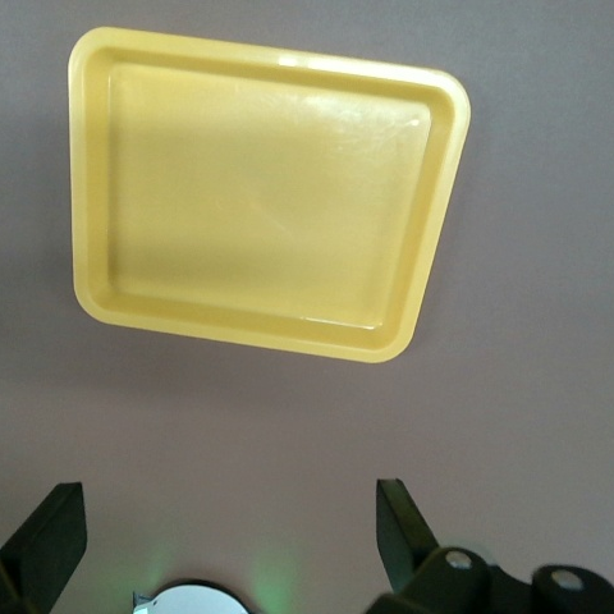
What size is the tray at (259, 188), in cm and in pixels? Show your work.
True size ≈ 33.0 cm
Edge pixels: (71, 169), (441, 221)
Size in pixels = √((441 − 71)² + (221 − 169)²) = 374 px
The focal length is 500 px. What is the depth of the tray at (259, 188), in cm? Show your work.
Depth = focal length × true size / size in pixels = 500 × 33.0 / 374 = 44.1 cm
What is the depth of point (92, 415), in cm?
57.5
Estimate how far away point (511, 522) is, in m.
0.58
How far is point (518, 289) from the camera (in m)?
0.47
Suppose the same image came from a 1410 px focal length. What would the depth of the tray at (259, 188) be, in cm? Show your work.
Depth = focal length × true size / size in pixels = 1410 × 33.0 / 374 = 124.4 cm
